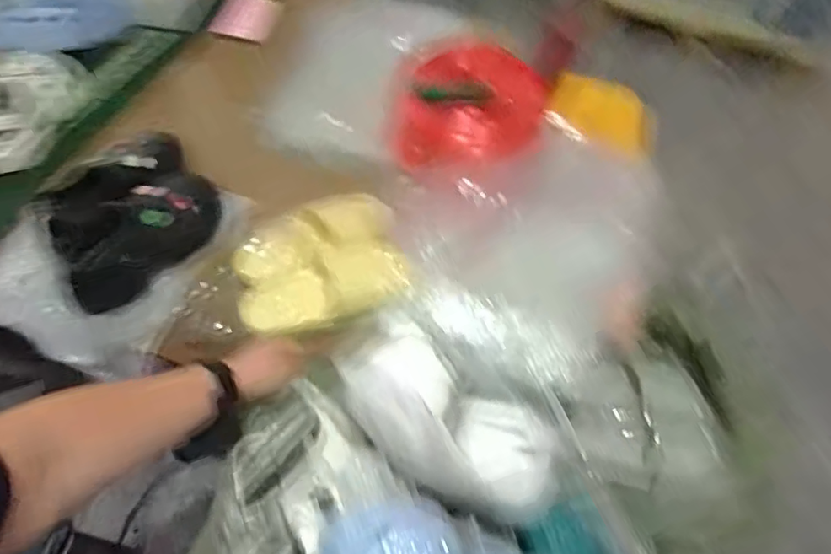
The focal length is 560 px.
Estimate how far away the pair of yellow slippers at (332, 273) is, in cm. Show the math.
Opposite edges: (237, 310), (405, 255)
Physical size ≈ 27.9 cm
Size in the image = √((405 − 237)² + (310 − 255)²) = 177 px
Distance = focal length × physical size / size in the image = 560 × 27.9 / 177 = 88.3 cm
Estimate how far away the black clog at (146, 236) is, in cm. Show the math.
Opposite edges: (73, 294), (214, 186)
Physical size ≈ 28.0 cm
Size in the image = √((214 − 73)² + (294 − 186)²) = 178 px
Distance = focal length × physical size / size in the image = 560 × 28.0 / 178 = 88.1 cm
